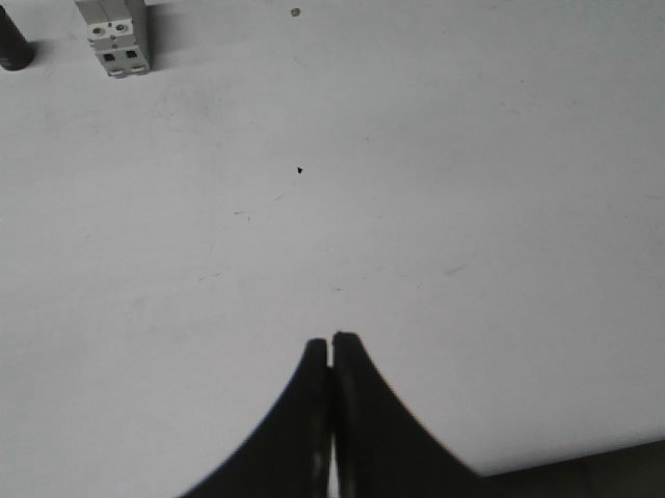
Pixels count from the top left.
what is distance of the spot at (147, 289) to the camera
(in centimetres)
Roughly 35.5cm.
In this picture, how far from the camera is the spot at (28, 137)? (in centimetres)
Roughly 40.9cm.
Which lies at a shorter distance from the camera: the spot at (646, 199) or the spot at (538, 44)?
The spot at (646, 199).
